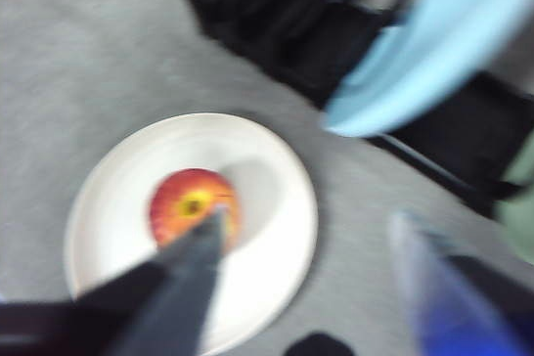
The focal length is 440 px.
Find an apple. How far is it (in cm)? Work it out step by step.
Position in the image: (188, 196)
Endpoints: (150, 207), (239, 209)
Size in the image = sqrt((239 - 150)^2 + (209 - 207)^2) = 89 px
Actual size ≈ 6.4 cm
Distance from the camera = focal length * actual size / size in the image = 440 * 6.4 / 89 = 31.6 cm
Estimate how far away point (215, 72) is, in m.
0.446
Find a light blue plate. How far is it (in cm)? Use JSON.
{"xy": [466, 26], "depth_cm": 23.6}
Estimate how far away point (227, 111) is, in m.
0.430
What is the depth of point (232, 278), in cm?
36.6
